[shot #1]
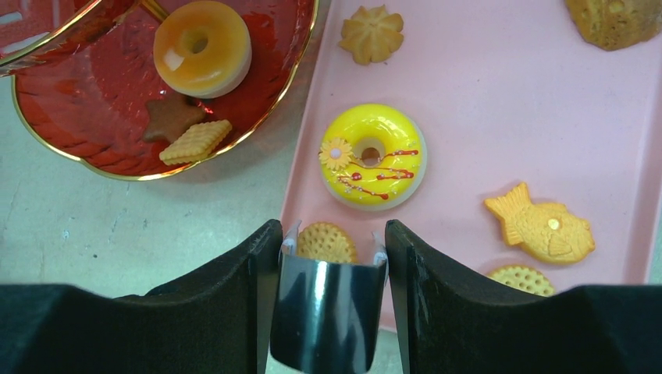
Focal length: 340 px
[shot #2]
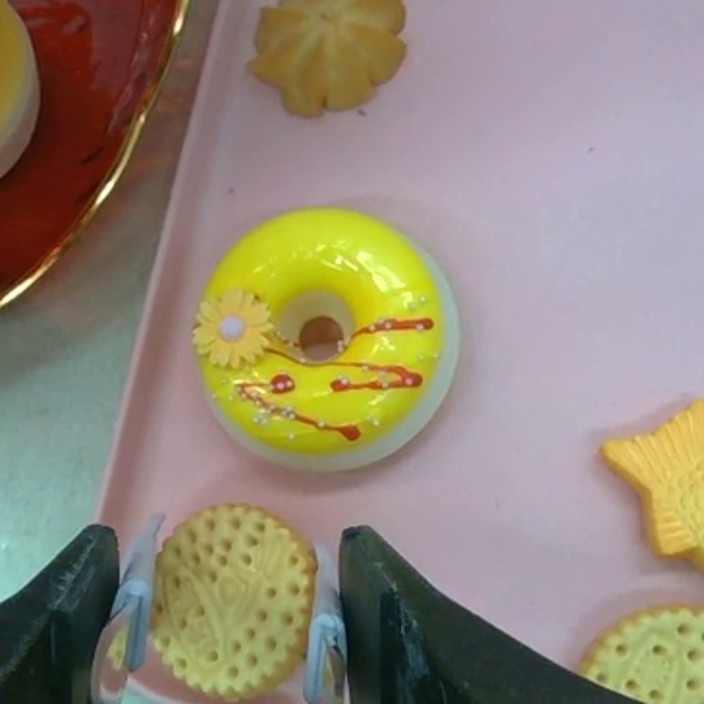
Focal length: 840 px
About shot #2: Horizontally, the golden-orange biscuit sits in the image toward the left.
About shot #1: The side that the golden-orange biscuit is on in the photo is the right.
